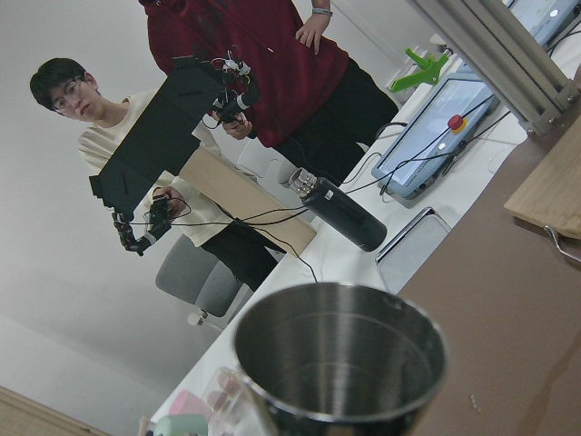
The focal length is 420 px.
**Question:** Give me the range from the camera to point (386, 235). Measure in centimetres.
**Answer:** 86.9 centimetres.

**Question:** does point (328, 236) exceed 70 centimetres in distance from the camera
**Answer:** Yes.

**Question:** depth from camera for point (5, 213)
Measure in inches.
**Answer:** 85.8 inches.

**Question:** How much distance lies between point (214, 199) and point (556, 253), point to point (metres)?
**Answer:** 0.822 metres.

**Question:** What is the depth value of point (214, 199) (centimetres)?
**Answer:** 108.4 centimetres.

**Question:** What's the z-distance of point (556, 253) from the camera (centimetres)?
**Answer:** 40.0 centimetres.

